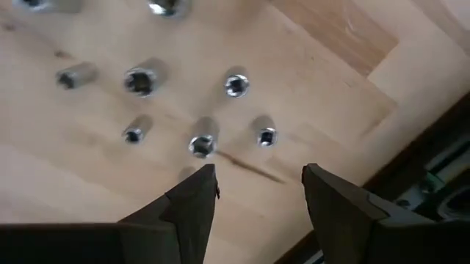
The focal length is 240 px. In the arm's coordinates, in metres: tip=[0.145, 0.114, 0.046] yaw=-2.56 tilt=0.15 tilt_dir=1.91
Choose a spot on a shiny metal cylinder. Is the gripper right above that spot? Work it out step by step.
Shiny metal cylinder: at (263, 125)
Spot straight below the gripper: (258, 116)
Gap right in the picture ≈ 0.004 m
Gap up in the picture ≈ -0.006 m
Picture right, in the arm's axes = (cos(yaw), sin(yaw)) = (cos(-2.56), sin(-2.56)) = (-0.836, -0.549)
Picture up, in the arm's axes = (-sin(yaw), cos(yaw)) = (0.549, -0.836)
Move = gap right × picture right + gap up × picture up = 0.004 × (-0.836, -0.549) + (-0.006) × (0.549, -0.836) = (-0.007, 0.003) m
New position = tip + move = (0.145, 0.114) + (-0.007, 0.003) = (0.138, 0.117) m
Length of the move = √((-0.007)² + 0.003²) = 0.008 m
Lined up (within 0.02 m)? 0.008 < 0.02, so yes
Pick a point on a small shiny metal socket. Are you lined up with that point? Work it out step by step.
Small shiny metal socket: at (77, 75)
Spot straight below the gripper: (258, 116)
Gap right in the picture ≈ -0.108 m
Gap up in the picture ≈ 0.031 m
Picture right, in the arm's axes = (cos(yaw), sin(yaw)) = (cos(-2.56), sin(-2.56)) = (-0.836, -0.549)
Picture up, in the arm's axes = (-sin(yaw), cos(yaw)) = (0.549, -0.836)
Move = gap right × picture right + gap up × picture up = -0.108 × (-0.836, -0.549) + 0.031 × (0.549, -0.836) = (0.107, 0.033) m
New position = tip + move = (0.145, 0.114) + (0.107, 0.033) = (0.252, 0.147) m
Length of the move = √(0.107² + 0.033²) = 0.112 m
Lined up (within 0.02 m)? 0.112 ≥ 0.02, so no
